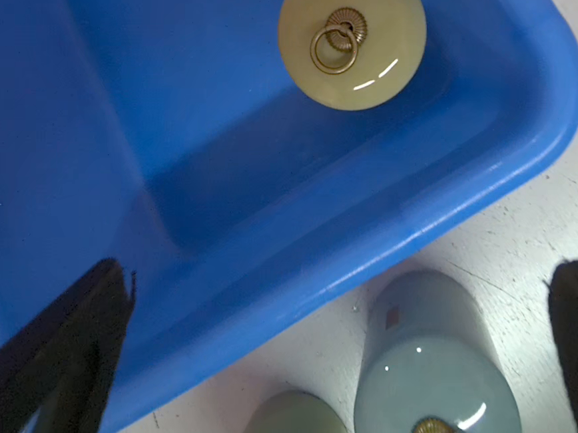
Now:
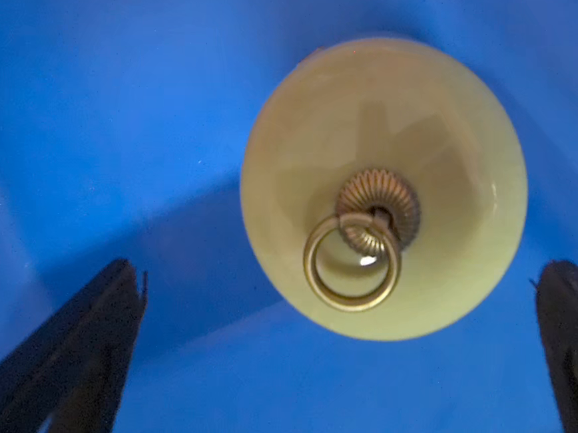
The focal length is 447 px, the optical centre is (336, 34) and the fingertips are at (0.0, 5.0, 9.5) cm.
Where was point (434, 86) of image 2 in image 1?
out of view
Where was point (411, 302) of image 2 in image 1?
[368, 72]
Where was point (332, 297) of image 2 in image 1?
[323, 66]
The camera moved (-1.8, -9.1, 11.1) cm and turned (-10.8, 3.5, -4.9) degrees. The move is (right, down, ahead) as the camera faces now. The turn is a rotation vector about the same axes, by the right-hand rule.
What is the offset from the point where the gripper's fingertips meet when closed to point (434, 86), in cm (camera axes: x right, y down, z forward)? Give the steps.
In image 1: out of view, so can't triangulate
Depth ≈ 12.0 cm
Right of the camera = (x − centre x) × depth ÷ focal length = (434 − 336) × 12.0 ÷ 447 = 2.6 cm
Down from the camera = (y − centre y) × depth ÷ focal length = (86 − 34) × 12.0 ÷ 447 = 1.4 cm
From the fingertips = (right, down, depth) − fingertips = (2.6, 1.4, 12.0) − (0.0, 5.0, 9.5) = (2.6, -3.6, 2.5) cm
If I closed now, would that point be between the fingertips? no
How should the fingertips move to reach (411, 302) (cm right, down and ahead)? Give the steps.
In image 1: (368, 72)
Lens distortion: small
With the camera's turn undone = (368, 72) rotated by (10.8, -3.5, 4.9) degrees = (341, -11)
Parallax in y = -11 − 302 = -313 px
Pixels from centre = -11 − 34 = -45 px
Depth = (focal length × move down − pixels from centre × move ahead) ÷ parallax = (447 × (-9.1) − (-45) × 11.1) ÷ (-313) = (-4067.7 − (-499.5)) ÷ (-313) = -3568.2 ÷ (-313) = 11.4 cm
Right of the camera ≈ 1.9 cm
Down from the camera ≈ 6.4 cm
From the fingertips = (right, down, depth) − fingertips = (1.9, 6.4, 11.4) − (0.0, 5.0, 9.5) = (1.9, 1.4, 1.9) cm
If I closed now, would that point be between the fingertips? no
